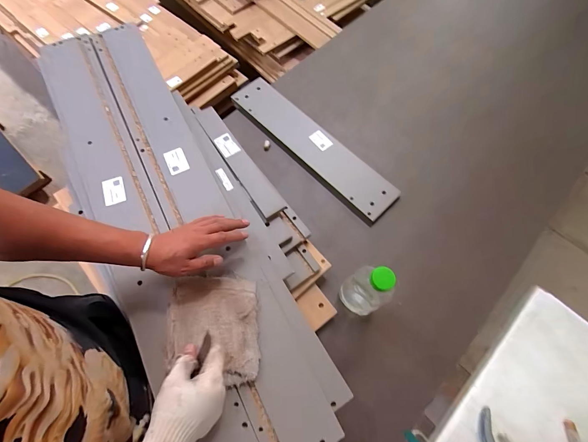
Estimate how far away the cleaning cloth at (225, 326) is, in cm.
49.9
